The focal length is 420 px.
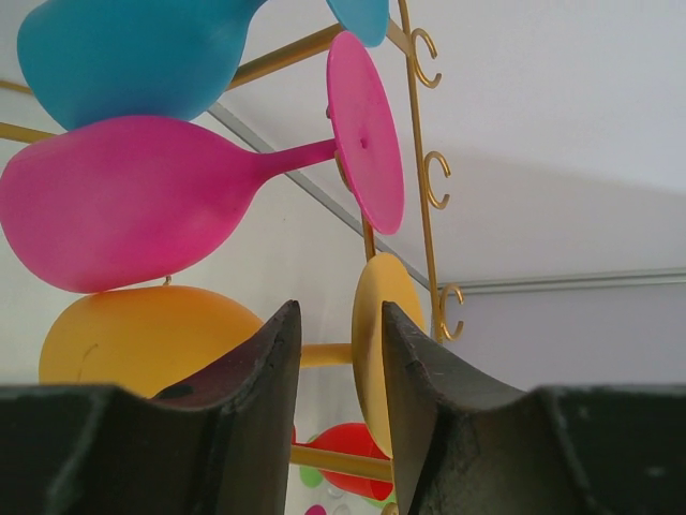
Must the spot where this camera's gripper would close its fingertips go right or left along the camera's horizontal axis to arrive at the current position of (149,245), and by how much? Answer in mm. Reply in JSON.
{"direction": "left", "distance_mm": 82}

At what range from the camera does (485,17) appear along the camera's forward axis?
0.398m

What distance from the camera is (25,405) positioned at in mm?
33

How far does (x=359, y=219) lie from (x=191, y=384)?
2.494 feet

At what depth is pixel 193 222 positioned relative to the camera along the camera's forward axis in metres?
0.177

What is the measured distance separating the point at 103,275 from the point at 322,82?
1.293 feet

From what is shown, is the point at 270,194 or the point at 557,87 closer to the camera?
the point at 557,87

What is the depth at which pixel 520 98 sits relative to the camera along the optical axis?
48.6cm

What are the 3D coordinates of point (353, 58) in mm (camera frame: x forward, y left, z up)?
(147, -2, 71)

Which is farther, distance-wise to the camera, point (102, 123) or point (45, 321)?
point (45, 321)

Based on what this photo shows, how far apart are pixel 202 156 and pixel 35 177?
0.075m

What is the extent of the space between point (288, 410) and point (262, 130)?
0.555 metres

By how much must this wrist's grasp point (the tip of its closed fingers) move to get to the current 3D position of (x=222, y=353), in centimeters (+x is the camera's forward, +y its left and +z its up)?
(2.7, 5.0, -2.2)

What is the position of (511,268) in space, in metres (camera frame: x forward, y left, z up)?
(0.969, -0.386, -0.024)

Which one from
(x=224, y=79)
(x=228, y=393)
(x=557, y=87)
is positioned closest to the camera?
(x=228, y=393)

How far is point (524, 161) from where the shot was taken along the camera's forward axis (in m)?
0.597

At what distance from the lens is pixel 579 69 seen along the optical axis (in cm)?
43.8

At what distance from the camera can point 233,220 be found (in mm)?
189

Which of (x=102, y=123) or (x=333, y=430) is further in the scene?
(x=333, y=430)

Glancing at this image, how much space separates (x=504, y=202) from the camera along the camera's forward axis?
27.66 inches

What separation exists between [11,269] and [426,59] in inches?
17.49

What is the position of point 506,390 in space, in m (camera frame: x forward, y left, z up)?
(0.071, -0.028, -0.023)

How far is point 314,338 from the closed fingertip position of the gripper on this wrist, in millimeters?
542

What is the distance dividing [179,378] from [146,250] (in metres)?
0.056

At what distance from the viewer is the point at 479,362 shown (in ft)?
3.380

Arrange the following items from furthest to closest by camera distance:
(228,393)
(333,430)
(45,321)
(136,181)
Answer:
(333,430)
(45,321)
(136,181)
(228,393)

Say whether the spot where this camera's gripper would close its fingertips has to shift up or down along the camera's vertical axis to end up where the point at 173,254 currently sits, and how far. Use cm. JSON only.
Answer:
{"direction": "up", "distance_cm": 2.0}
